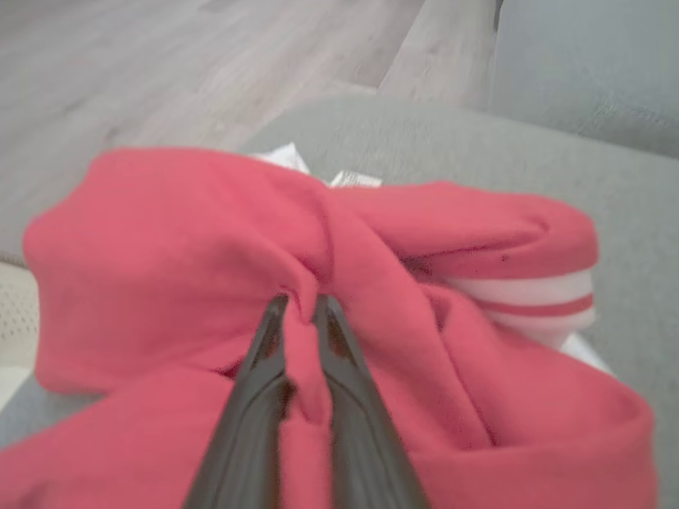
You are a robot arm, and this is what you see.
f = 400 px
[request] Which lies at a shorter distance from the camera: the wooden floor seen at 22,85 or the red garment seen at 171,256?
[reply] red garment
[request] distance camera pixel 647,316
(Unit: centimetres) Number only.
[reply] 16.4
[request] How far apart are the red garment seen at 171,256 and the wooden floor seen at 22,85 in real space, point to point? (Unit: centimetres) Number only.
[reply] 120.6
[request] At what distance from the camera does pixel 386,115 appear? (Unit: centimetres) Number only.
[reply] 27.6
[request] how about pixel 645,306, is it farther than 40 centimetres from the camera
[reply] no
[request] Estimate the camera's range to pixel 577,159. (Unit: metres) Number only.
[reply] 0.252
